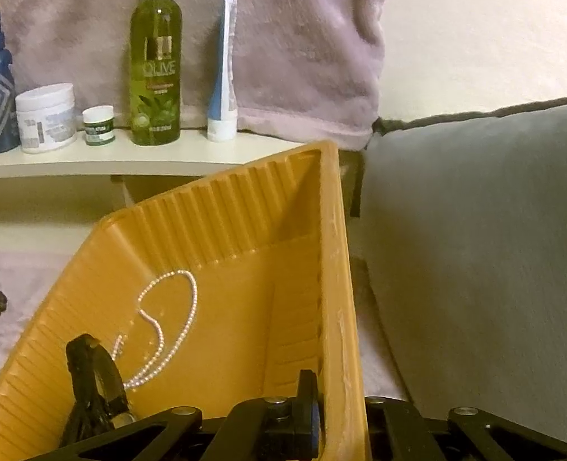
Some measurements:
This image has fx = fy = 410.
[request] What distance separates the white shelf at pixel <60, 162> from the camera?
(a) 0.333 metres (b) 0.725 metres
[reply] a
[request] Can you tell how far the white jar at pixel <45, 116> is from the camera?
(a) 0.944 metres (b) 0.200 metres (c) 0.335 metres (d) 0.563 metres
[reply] c
[request] Tell me the distance from the viewpoint to the orange tray at pixel <233, 228>.
(a) 1.407 metres (b) 0.323 metres (c) 0.155 metres (d) 0.674 metres
[reply] b
